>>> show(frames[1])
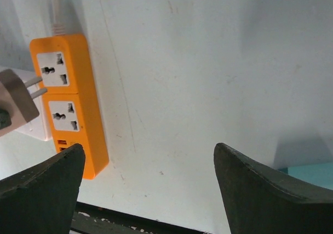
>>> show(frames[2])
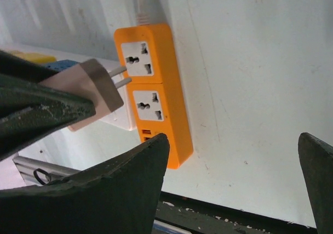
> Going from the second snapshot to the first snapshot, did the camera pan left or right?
right
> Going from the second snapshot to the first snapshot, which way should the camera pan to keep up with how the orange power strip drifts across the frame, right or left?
left
